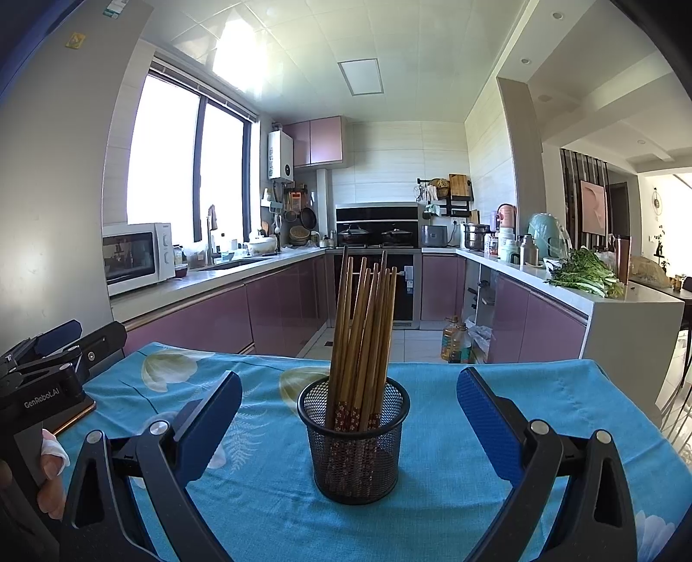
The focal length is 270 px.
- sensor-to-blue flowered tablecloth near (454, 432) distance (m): 0.27
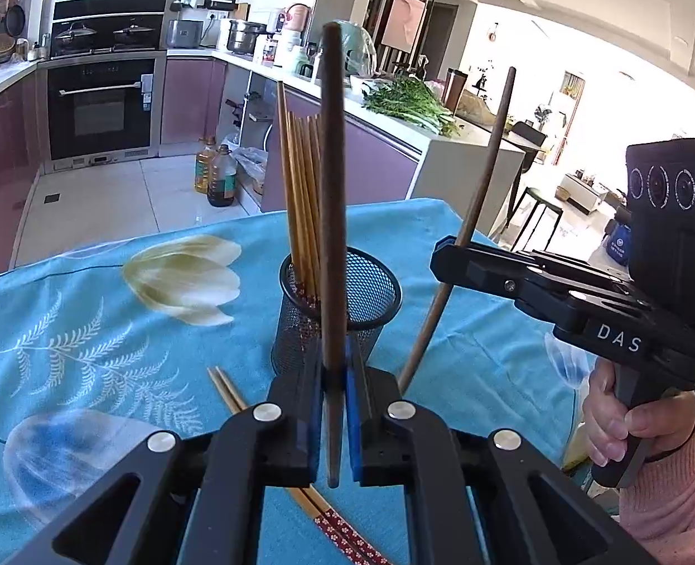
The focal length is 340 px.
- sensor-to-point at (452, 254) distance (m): 0.16
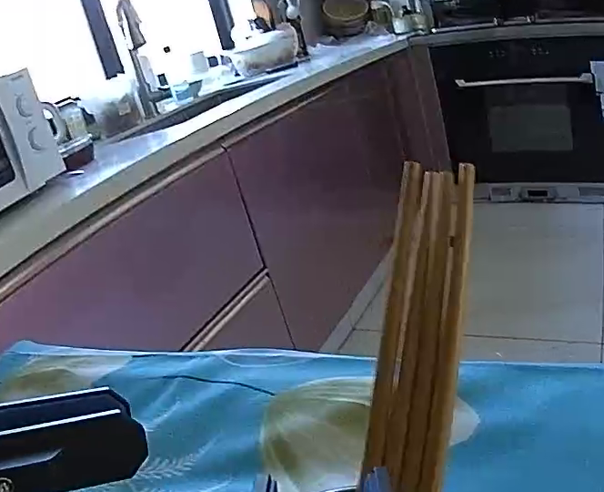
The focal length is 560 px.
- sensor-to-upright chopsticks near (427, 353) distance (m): 0.16
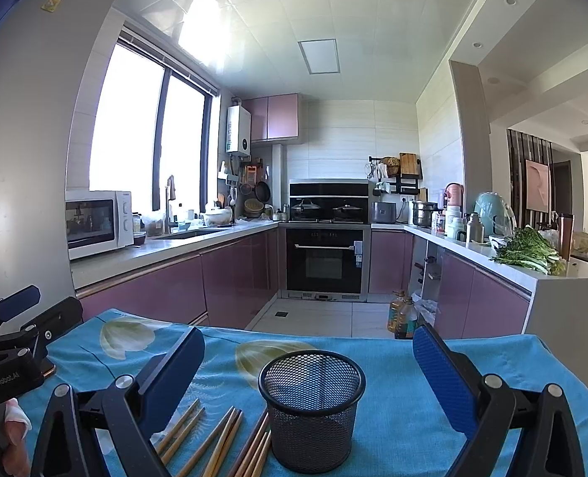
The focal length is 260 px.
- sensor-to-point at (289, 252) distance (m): 2.59
